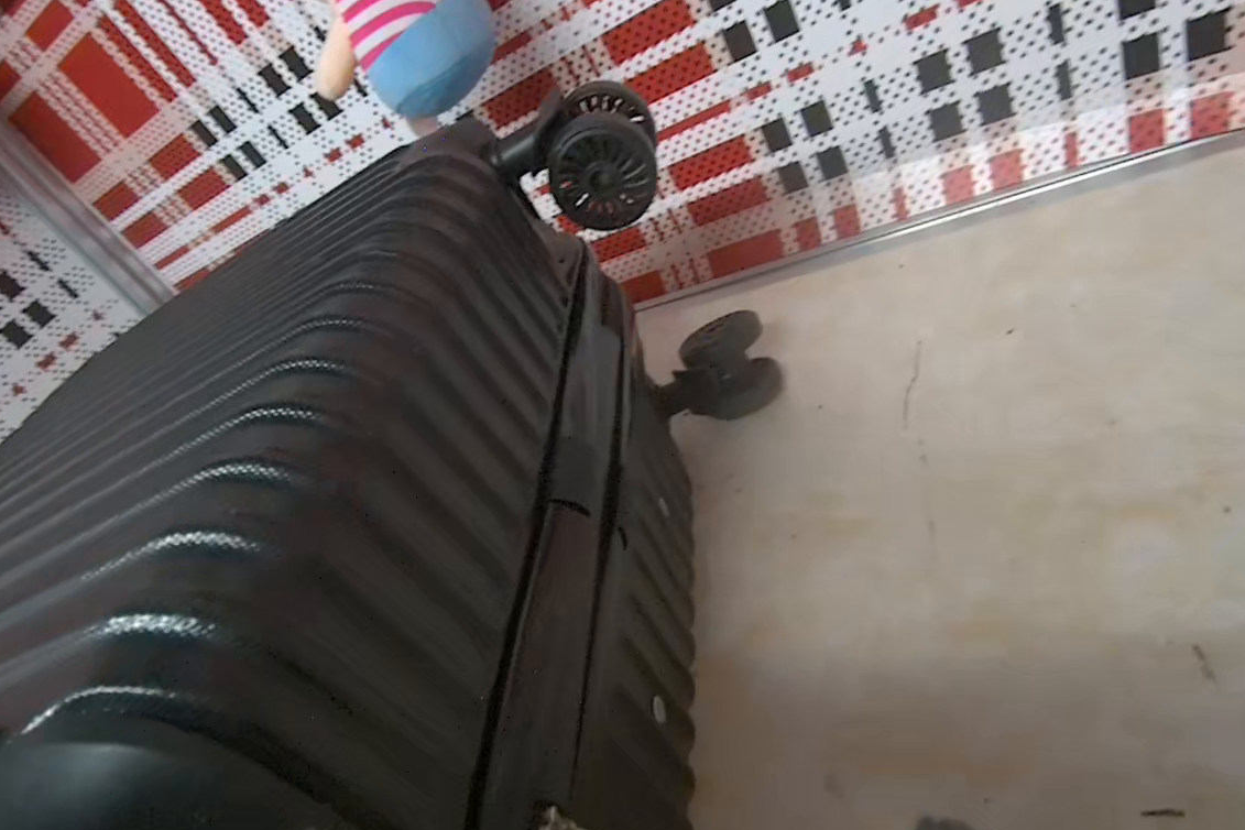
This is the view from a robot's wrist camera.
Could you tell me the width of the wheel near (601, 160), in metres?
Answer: About 0.049 metres
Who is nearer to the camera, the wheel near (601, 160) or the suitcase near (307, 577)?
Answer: The suitcase
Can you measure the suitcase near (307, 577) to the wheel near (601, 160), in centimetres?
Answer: About 24.0 centimetres
